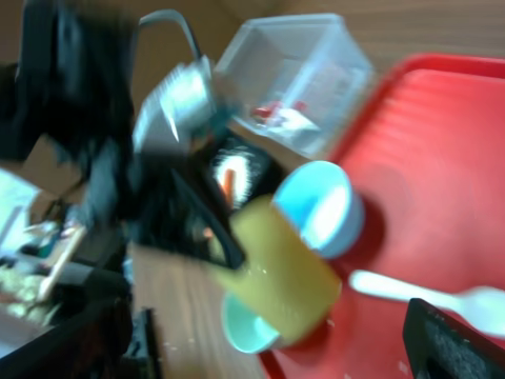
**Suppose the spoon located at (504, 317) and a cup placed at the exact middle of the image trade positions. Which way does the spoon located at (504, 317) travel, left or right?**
left

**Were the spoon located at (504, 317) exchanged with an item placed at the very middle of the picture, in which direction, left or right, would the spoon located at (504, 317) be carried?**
left

